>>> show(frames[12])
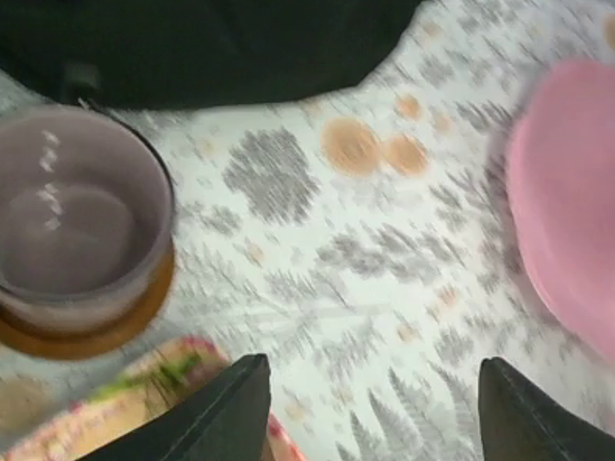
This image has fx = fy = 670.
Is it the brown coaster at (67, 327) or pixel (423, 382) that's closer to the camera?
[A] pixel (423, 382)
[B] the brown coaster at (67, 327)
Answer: [B] the brown coaster at (67, 327)
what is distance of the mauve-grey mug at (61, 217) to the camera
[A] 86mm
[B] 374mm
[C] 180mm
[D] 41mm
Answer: [B] 374mm
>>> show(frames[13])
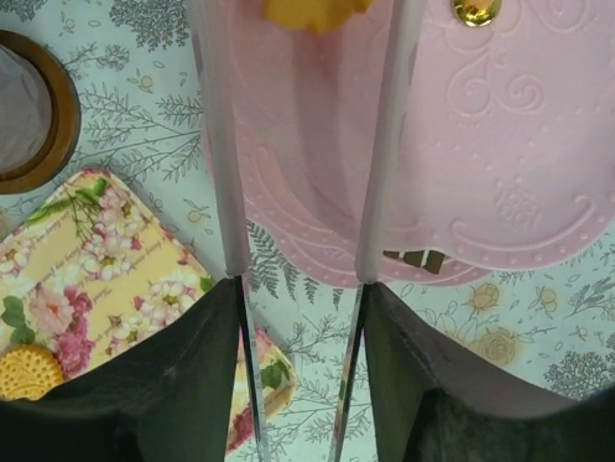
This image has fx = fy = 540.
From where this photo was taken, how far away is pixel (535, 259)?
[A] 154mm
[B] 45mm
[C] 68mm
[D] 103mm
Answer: [A] 154mm
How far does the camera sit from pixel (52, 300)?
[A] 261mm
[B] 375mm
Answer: [B] 375mm
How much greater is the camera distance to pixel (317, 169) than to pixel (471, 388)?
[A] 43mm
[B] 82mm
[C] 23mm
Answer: [B] 82mm
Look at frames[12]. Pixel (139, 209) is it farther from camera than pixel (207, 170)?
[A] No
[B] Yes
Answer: [A] No
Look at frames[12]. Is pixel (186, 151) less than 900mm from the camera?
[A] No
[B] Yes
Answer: [B] Yes
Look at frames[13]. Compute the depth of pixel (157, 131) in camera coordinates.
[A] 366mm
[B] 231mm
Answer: [A] 366mm
